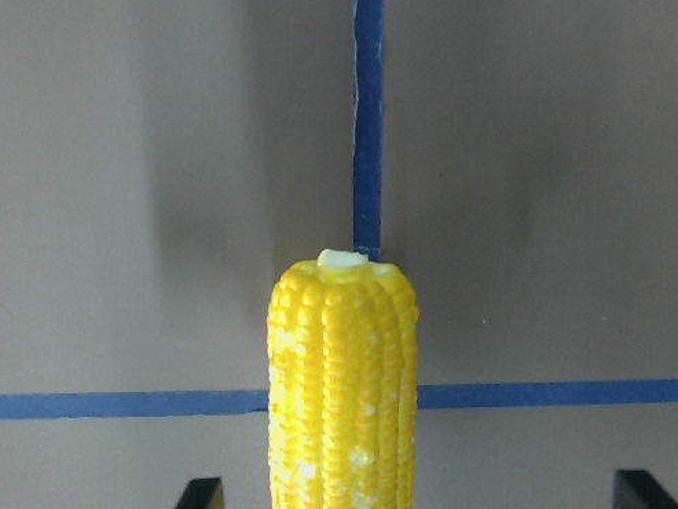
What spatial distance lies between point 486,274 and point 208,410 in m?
0.116

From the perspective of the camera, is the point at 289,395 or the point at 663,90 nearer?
the point at 289,395

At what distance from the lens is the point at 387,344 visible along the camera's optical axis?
19.2 centimetres

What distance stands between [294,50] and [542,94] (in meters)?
0.087

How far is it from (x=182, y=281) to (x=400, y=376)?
8.7 cm

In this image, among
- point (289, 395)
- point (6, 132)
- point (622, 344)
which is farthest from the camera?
point (622, 344)

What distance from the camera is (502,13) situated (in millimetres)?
215

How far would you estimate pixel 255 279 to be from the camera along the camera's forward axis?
9.14 inches

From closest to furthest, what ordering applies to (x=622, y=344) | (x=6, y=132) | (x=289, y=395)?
(x=289, y=395) < (x=6, y=132) < (x=622, y=344)

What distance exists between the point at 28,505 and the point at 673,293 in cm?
26.0

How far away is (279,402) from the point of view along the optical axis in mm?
199

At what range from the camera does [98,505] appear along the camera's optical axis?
0.250 m

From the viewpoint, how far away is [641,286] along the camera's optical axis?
0.778ft

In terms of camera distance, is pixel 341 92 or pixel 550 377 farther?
pixel 550 377

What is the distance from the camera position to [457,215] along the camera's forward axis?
0.752 ft

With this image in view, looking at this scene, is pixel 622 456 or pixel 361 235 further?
pixel 622 456

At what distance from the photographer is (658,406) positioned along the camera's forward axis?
248 mm

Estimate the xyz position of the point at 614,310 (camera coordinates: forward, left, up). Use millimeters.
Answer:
(239, -105, -21)

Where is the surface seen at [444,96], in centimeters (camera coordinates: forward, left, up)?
(22.0, -3.7, 5.5)

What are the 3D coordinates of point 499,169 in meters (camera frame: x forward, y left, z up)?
(0.226, -0.057, 0.030)

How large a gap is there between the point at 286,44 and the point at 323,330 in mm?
97

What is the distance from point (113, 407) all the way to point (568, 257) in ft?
0.586

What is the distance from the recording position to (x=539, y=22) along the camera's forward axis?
216 millimetres
